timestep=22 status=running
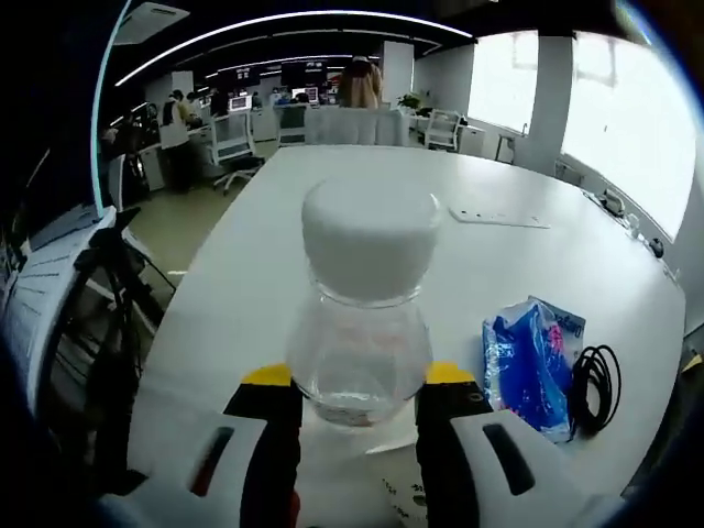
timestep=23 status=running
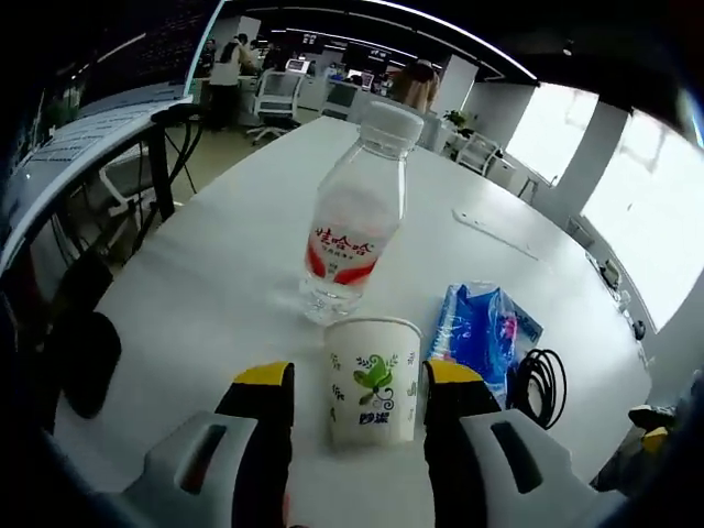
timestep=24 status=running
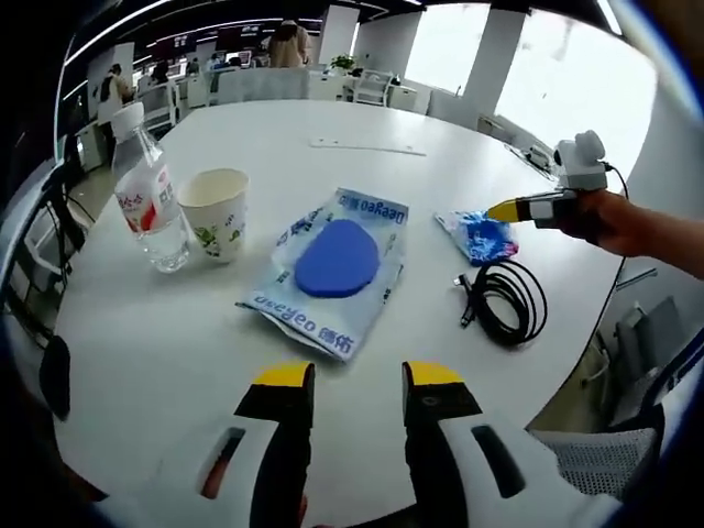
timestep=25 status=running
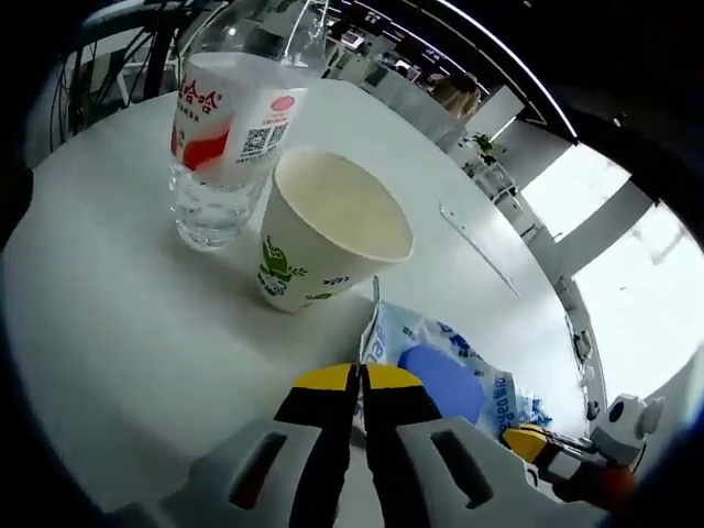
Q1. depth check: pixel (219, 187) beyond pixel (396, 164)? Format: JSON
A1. {"estimate": false}

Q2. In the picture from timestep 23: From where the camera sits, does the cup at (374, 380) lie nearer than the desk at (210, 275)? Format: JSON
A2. {"estimate": true}

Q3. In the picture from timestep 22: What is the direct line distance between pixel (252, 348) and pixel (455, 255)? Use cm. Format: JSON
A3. {"estimate_cm": 29.0}

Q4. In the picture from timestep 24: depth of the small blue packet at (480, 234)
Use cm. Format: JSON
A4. {"estimate_cm": 32.1}

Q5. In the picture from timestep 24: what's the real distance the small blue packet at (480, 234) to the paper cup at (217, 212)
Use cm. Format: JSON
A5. {"estimate_cm": 34.2}

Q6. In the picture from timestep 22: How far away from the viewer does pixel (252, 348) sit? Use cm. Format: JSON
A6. {"estimate_cm": 19.8}

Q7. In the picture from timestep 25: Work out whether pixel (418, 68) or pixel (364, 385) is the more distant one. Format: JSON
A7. {"estimate": "pixel (418, 68)"}

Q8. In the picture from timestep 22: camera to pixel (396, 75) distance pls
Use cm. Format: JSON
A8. {"estimate_cm": 430.3}

